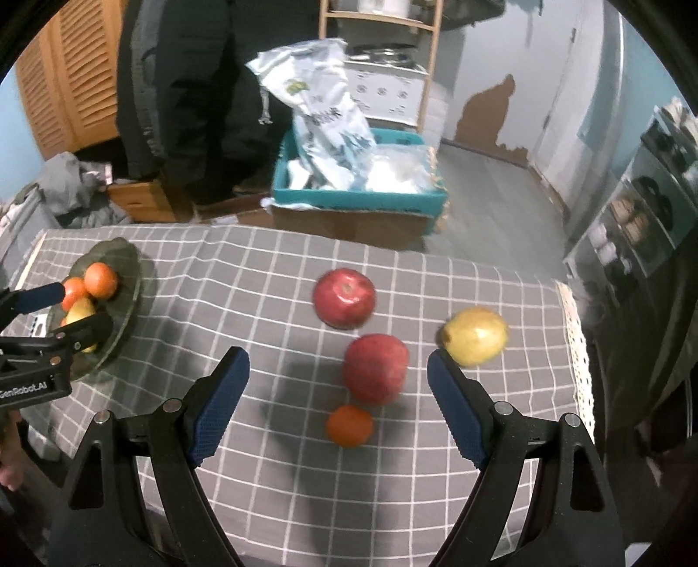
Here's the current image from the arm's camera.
[request] Would the red apple @ (343, 296) go between two walls 0.03 meters apart? Return JSON.
[reply] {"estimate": false}
[request] Quick one: depth of the yellow pear @ (476, 335), in m? Return JSON.
[reply] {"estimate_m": 0.263}
[request] Between the yellow pear @ (476, 335) and the red apple @ (343, 296), what's the distance, in m? Return JSON.
[reply] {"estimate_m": 0.153}
